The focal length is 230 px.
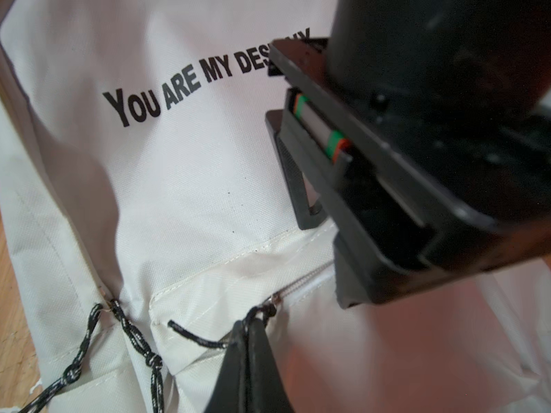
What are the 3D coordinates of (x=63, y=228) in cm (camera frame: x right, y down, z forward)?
(-13.4, 1.3, 13.2)

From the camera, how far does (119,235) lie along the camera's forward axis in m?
0.148

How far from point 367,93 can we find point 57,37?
19.2 cm

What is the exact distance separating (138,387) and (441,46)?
0.652ft

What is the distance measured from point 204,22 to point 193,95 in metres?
0.058

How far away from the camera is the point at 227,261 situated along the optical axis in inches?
5.58

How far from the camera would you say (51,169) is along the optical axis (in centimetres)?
13.4

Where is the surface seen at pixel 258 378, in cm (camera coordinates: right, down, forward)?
(-0.5, 4.5, 6.5)

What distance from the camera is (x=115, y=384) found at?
135 millimetres

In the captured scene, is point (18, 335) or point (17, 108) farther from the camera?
point (18, 335)

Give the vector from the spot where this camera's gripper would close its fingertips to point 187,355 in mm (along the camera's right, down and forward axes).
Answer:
(-36, 30, 31)

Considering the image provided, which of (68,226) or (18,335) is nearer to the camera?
(68,226)

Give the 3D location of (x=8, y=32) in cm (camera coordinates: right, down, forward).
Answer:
(-16.0, -9.8, 11.7)

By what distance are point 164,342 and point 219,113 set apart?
13.9cm

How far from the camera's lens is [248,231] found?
0.143 m

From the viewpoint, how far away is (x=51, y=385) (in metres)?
0.129

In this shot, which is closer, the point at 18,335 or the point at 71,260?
the point at 71,260

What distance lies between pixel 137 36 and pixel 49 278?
0.542ft

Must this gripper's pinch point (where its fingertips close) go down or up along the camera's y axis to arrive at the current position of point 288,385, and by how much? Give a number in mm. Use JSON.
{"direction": "down", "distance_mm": 43}

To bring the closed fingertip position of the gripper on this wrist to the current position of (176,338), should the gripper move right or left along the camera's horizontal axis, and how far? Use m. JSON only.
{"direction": "left", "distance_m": 0.044}

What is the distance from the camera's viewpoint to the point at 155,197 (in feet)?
0.493

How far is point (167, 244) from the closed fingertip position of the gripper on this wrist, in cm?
8.0

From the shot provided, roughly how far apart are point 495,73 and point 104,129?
0.621 feet

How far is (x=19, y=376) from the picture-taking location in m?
0.152

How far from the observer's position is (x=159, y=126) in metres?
0.155
